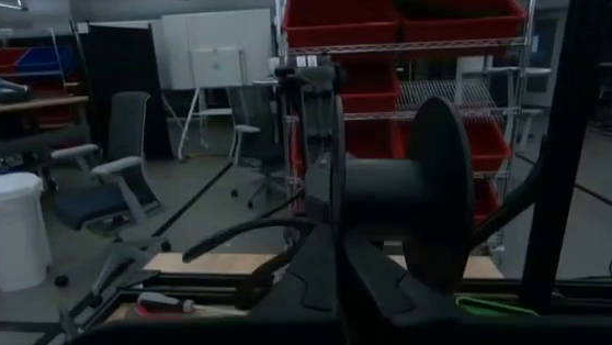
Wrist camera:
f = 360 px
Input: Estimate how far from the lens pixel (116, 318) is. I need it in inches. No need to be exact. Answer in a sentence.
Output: The estimated depth of pixel (116, 318) from the camera is 24 inches.
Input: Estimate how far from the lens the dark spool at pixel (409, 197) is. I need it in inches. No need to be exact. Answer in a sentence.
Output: The estimated depth of the dark spool at pixel (409, 197) from the camera is 5 inches.
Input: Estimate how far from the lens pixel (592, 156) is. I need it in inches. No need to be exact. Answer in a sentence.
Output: The estimated depth of pixel (592, 156) from the camera is 168 inches.
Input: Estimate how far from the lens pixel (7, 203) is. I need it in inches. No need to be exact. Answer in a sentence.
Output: The estimated depth of pixel (7, 203) from the camera is 77 inches.
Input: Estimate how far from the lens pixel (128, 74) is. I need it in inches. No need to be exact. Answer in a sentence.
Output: The estimated depth of pixel (128, 74) from the camera is 177 inches.
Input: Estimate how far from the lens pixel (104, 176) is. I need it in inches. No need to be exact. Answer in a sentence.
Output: The estimated depth of pixel (104, 176) from the camera is 71 inches.
